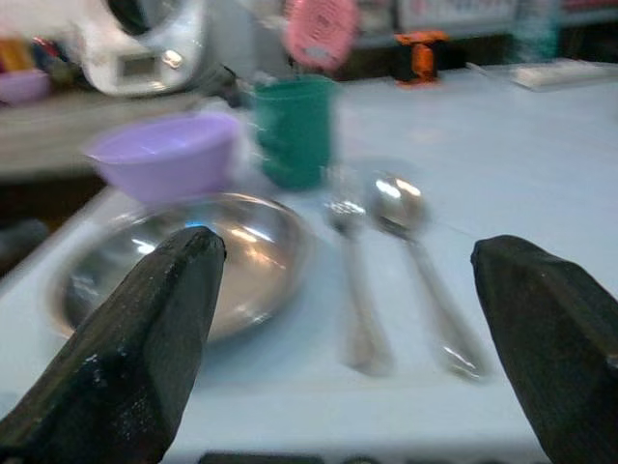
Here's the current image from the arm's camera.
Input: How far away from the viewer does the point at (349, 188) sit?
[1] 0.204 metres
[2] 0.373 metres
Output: [2] 0.373 metres
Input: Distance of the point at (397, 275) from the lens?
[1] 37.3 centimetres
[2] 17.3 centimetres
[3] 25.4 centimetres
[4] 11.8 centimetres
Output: [3] 25.4 centimetres
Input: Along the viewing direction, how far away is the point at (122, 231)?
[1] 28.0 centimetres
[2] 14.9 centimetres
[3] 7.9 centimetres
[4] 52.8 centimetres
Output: [1] 28.0 centimetres
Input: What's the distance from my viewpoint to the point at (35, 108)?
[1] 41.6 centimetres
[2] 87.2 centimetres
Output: [2] 87.2 centimetres
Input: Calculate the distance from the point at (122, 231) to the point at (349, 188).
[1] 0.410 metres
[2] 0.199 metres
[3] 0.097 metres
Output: [2] 0.199 metres
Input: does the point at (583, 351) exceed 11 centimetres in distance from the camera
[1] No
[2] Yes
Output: [1] No
